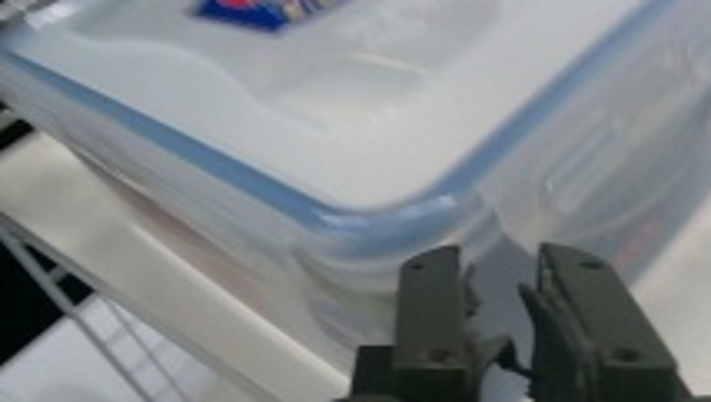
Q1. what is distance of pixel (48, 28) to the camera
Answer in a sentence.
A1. The distance between the lens and pixel (48, 28) is 0.237 metres.

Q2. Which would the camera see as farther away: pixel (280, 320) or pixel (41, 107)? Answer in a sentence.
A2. Checking pixel (280, 320) against pixel (41, 107), the farther from the camera turns out to be pixel (41, 107).

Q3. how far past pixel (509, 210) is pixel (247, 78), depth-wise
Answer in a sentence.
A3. Subtracting the depth of pixel (509, 210) from that of pixel (247, 78) gives 0.060 metres.

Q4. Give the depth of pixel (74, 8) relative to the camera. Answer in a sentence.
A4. The estimated depth of pixel (74, 8) from the camera is 0.245 metres.

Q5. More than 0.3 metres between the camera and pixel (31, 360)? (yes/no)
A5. Yes.

